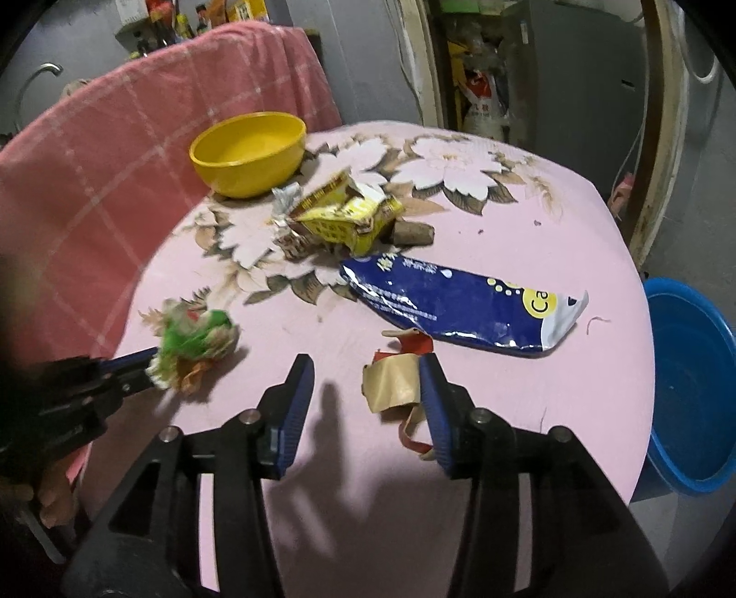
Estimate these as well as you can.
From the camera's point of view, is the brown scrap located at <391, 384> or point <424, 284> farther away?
point <424, 284>

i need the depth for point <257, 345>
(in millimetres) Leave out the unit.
162

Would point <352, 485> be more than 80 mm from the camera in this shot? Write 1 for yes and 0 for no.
1

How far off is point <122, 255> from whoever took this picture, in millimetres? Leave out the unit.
230

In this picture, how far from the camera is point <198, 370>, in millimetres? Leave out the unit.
137

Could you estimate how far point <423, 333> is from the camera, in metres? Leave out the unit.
0.149

